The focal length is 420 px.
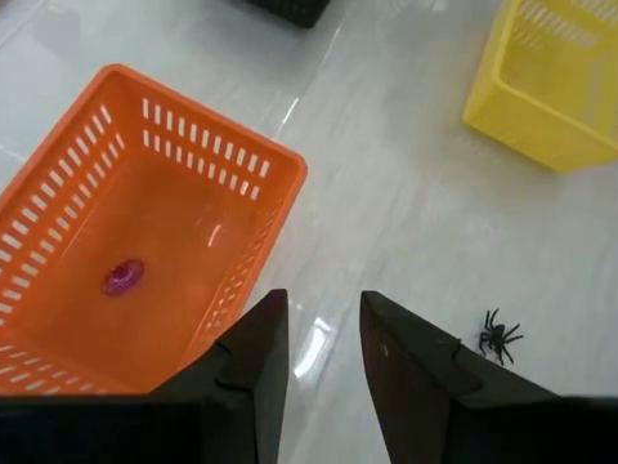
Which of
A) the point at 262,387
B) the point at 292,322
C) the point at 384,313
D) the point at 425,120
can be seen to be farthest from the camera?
the point at 425,120

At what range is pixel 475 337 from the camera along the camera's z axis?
268mm

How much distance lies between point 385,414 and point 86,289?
18.6 centimetres

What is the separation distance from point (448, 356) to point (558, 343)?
25.8 cm

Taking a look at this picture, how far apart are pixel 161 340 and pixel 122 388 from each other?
0.03 meters

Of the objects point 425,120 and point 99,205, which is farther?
point 425,120

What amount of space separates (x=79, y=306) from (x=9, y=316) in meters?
0.03

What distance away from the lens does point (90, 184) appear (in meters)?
0.22

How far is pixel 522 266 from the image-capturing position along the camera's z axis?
293mm

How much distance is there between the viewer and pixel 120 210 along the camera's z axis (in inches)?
9.14

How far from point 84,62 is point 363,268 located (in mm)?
220

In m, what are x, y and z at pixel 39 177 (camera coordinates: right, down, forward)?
(-0.120, -0.024, 0.179)

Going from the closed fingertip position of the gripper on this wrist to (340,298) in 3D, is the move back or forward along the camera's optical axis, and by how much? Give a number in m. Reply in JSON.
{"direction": "forward", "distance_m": 0.144}

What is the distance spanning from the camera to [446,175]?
0.30m

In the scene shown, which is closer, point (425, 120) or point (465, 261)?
point (465, 261)

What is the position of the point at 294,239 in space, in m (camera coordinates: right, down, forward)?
(-0.009, 0.004, 0.258)

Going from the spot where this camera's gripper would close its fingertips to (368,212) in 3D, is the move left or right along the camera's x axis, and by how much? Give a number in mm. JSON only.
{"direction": "right", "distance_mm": 34}

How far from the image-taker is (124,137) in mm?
227

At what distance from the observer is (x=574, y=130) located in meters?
0.27

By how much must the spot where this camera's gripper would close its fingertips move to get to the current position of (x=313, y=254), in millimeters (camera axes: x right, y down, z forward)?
(-2, -6, 148)

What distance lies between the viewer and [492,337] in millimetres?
269

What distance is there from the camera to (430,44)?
13.14 inches

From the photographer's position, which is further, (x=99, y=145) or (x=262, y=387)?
(x=99, y=145)

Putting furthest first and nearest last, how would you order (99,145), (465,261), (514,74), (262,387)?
(514,74)
(465,261)
(99,145)
(262,387)

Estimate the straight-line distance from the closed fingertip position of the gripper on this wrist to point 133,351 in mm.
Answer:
148

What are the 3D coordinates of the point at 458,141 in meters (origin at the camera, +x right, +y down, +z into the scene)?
(0.109, -0.066, 0.311)

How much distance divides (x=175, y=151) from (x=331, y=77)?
132 millimetres
